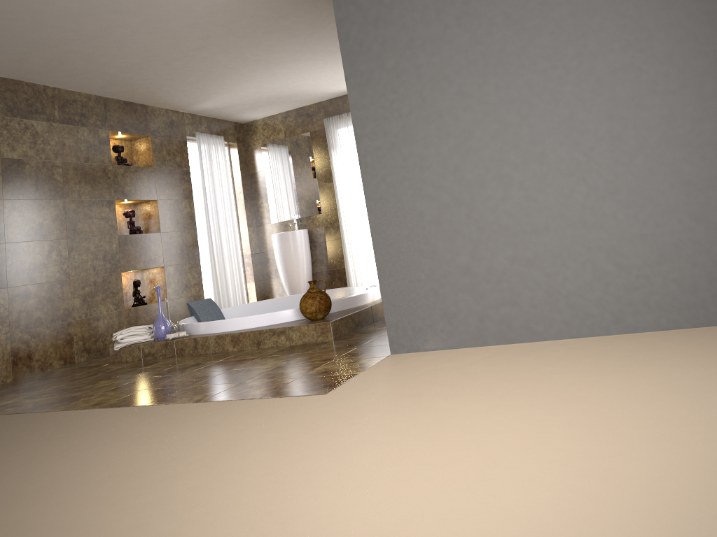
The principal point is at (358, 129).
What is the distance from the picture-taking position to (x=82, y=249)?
18.3 feet

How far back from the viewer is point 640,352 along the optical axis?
7.66ft

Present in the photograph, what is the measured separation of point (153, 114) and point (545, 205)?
16.7ft

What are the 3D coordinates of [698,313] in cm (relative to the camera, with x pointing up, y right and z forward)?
(-79, 146, 260)

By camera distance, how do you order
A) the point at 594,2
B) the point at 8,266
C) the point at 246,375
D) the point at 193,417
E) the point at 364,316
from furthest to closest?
the point at 8,266 > the point at 364,316 > the point at 246,375 > the point at 594,2 > the point at 193,417

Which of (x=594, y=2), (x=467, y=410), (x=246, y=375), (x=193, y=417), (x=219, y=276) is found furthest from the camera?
(x=219, y=276)

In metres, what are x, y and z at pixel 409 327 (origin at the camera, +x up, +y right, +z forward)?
(-1.03, 0.26, 3.13)

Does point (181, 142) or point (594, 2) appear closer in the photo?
point (594, 2)

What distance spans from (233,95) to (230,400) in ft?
15.2

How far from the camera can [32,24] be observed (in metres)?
4.34

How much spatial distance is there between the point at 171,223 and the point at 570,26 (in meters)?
5.09

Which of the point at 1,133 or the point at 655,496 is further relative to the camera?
the point at 1,133

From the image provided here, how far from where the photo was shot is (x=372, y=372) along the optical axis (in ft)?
9.19

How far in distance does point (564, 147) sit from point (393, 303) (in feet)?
3.90

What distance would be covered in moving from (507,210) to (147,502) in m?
1.98

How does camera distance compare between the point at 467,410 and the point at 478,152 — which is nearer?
the point at 467,410

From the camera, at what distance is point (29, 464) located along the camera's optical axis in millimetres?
2196

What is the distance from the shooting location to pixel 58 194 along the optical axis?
5470 millimetres

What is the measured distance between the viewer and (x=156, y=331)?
4620mm

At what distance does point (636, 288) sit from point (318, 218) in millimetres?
5327

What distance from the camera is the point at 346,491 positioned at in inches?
57.8

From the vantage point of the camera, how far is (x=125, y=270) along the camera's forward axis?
19.6ft

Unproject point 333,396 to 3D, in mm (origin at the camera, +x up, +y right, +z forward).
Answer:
(-1087, -101, 2464)
